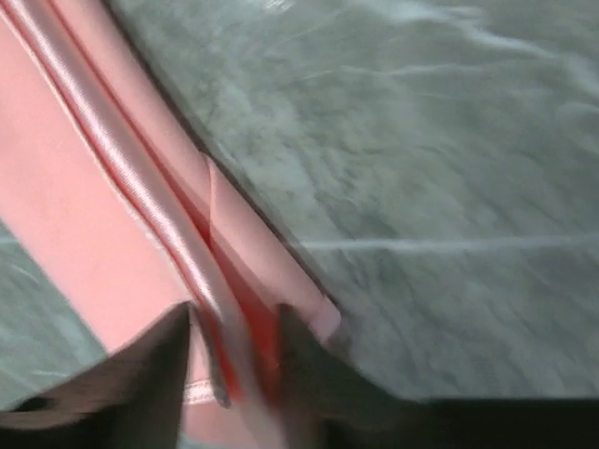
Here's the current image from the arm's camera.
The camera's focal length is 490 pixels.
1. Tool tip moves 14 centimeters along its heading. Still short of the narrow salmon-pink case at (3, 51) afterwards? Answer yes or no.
No.
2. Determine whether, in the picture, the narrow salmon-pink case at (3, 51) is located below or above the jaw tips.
Above.
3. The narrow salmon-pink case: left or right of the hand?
left
